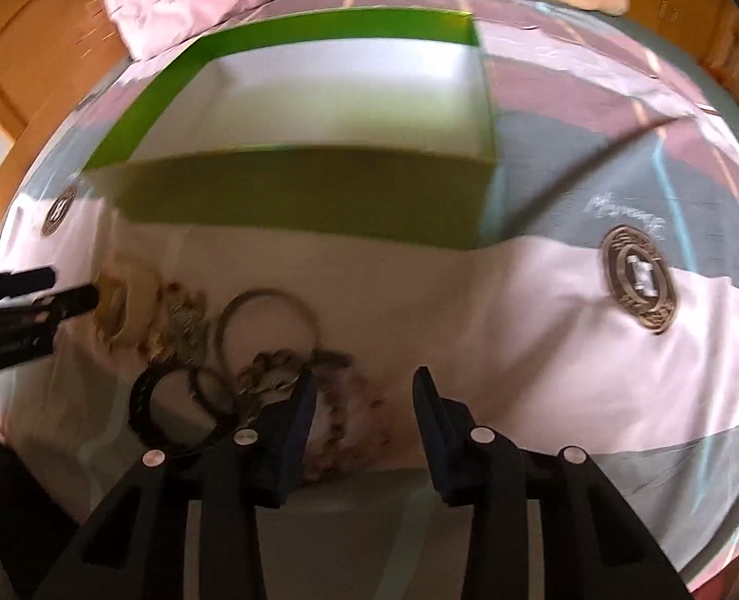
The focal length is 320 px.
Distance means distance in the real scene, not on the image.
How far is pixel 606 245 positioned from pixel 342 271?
17.9cm

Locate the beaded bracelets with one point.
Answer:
(338, 414)

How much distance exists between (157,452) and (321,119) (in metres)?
0.253

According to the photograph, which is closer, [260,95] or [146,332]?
[146,332]

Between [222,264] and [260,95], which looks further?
[260,95]

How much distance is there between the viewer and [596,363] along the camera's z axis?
14.1 cm

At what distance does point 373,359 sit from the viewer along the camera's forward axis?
0.159 meters

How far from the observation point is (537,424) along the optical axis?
0.450 feet

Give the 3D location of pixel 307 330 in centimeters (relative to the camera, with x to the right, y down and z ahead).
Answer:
(-3.3, 1.6, 16.7)

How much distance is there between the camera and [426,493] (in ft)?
0.431

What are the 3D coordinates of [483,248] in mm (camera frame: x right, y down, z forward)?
(67, -30, 175)

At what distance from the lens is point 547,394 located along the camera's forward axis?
0.142 metres

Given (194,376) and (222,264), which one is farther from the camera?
(222,264)

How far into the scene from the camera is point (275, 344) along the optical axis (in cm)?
16.6

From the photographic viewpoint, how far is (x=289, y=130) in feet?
0.748

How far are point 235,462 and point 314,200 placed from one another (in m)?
0.129

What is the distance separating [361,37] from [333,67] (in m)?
0.046

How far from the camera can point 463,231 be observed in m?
0.158
